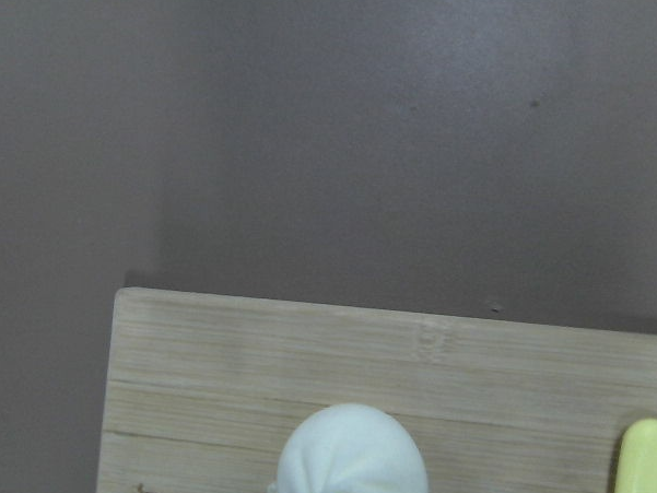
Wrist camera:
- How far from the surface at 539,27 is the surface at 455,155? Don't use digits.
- Seven centimetres.
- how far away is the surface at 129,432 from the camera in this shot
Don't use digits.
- Twenty-three centimetres.
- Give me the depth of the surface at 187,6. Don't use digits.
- Twenty-five centimetres.
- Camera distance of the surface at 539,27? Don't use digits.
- Twenty-three centimetres.
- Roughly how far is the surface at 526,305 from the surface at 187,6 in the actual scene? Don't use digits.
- Twenty-two centimetres.
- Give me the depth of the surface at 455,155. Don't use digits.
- Twenty-four centimetres.
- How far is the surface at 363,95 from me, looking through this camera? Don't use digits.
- Twenty-four centimetres.
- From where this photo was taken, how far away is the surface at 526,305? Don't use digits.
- Twenty-three centimetres.
